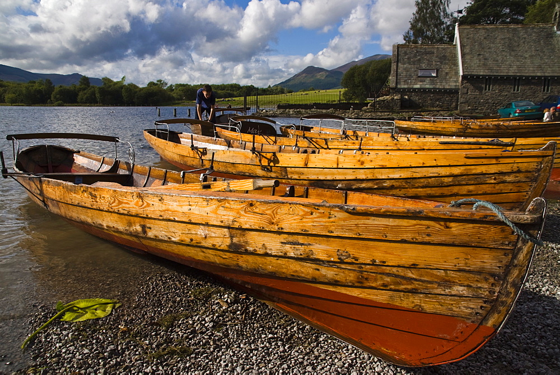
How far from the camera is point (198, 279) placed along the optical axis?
496 centimetres

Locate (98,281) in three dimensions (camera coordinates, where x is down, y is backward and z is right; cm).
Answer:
(141, -497, -270)

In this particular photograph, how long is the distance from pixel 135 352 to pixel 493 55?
39.7 m

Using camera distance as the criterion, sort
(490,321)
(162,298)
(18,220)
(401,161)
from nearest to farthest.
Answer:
(490,321) < (162,298) < (401,161) < (18,220)

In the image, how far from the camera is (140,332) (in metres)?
3.80

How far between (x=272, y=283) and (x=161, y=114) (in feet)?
204

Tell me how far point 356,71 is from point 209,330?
6241cm

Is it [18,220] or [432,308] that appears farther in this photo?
[18,220]

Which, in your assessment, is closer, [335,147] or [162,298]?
[162,298]

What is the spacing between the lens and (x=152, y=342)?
12.0ft

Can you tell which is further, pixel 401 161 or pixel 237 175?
pixel 237 175

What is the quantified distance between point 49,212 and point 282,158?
229 inches

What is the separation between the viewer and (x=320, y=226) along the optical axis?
3.14 meters

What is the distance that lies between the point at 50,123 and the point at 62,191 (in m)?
37.4

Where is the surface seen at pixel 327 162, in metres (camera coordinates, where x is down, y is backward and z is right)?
(-0.52, -7.01, 1.00)

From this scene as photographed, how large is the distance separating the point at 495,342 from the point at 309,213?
244cm

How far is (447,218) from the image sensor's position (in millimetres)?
2742

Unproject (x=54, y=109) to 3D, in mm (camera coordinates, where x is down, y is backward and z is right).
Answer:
(-18684, -79812, -53716)

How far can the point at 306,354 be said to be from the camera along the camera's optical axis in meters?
3.47

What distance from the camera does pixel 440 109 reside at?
1341 inches

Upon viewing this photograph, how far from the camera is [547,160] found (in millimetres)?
5688

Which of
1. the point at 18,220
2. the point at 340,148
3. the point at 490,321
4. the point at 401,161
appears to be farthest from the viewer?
the point at 340,148

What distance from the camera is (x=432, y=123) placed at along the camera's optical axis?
16734 mm
